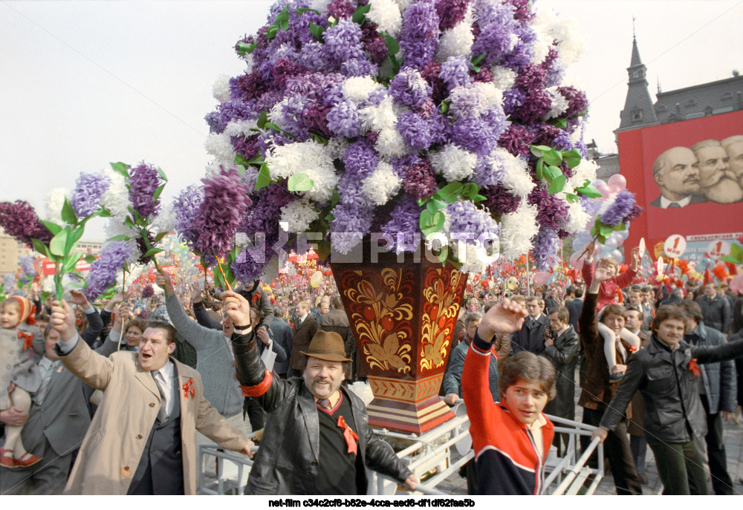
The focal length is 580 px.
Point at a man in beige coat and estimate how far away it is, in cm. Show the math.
Position in the image: (140, 416)
Opposite edges: (64, 301), (181, 493)
Size in pixels = √((181 − 64)² + (493 − 301)²) = 225 px
True size ≈ 102.5 cm
Depth = focal length × true size ÷ size in pixels = 580 × 102.5 ÷ 225 = 264.2 cm
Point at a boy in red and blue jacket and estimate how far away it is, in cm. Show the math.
Position in the image: (514, 415)
Opposite edges: (501, 302), (514, 494)
Size in pixels = √((514 − 501)² + (494 − 302)²) = 192 px
True size ≈ 75.2 cm
Depth = focal length × true size ÷ size in pixels = 580 × 75.2 ÷ 192 = 227.2 cm
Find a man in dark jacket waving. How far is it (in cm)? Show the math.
Position in the image: (308, 420)
Opposite edges: (224, 294), (359, 493)
Size in pixels = √((359 − 224)² + (493 − 294)²) = 240 px
True size ≈ 100.0 cm
Depth = focal length × true size ÷ size in pixels = 580 × 100.0 ÷ 240 = 241.7 cm
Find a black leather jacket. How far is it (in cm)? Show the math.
Position in the image: (300, 432)
Opposite edges: (235, 365), (403, 481)
Size in pixels = √((403 − 235)² + (481 − 365)²) = 204 px
True size ≈ 83.9 cm
Depth = focal length × true size ÷ size in pixels = 580 × 83.9 ÷ 204 = 238.5 cm
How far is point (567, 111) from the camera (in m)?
2.74
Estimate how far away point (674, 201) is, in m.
2.34
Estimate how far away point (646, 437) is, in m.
2.45
